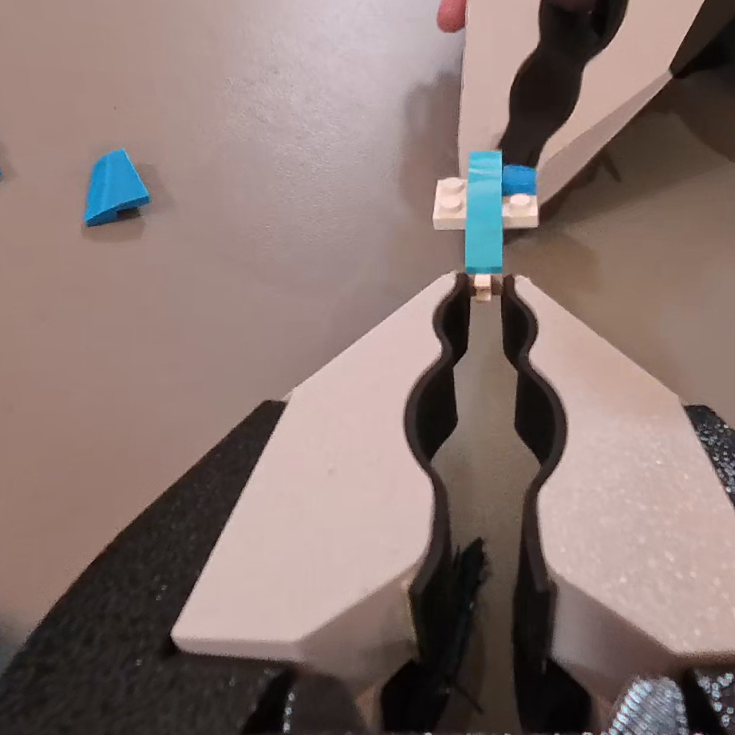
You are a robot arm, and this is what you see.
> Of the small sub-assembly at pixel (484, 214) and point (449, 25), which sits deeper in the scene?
point (449, 25)
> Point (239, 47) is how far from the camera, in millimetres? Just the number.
209
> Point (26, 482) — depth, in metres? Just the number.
0.144
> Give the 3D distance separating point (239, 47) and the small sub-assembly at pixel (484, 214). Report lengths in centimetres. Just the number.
11.7
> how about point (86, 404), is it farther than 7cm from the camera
yes
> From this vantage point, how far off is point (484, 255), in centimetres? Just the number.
13.4
